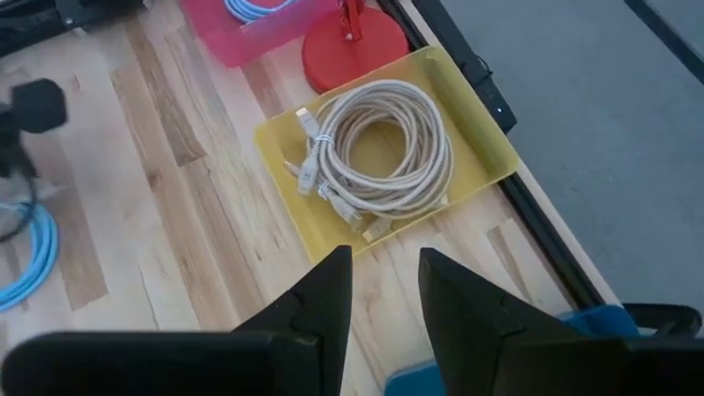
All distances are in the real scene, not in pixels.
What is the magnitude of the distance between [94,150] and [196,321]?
279mm

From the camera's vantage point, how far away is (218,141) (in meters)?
0.481

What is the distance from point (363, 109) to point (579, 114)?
1.344 meters

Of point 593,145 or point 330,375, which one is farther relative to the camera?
point 593,145

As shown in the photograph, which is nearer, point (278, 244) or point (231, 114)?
point (278, 244)

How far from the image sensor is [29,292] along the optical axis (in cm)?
42.7

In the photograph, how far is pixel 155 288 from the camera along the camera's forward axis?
1.407 ft

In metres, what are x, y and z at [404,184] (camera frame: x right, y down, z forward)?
(0.052, -0.017, 0.373)

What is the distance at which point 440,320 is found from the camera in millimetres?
85

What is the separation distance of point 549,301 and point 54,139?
2.220 feet

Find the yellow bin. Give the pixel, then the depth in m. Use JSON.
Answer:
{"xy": [485, 143], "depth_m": 0.431}

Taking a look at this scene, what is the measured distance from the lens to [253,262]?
0.435 meters

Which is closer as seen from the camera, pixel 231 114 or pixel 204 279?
pixel 204 279

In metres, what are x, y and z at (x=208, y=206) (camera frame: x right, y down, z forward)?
(-0.186, 0.008, 0.456)

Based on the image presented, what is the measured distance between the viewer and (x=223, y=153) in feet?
1.560

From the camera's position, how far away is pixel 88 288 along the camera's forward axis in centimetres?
43.1

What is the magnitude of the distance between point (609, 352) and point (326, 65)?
48.8cm

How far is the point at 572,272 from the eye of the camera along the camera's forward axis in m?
0.402
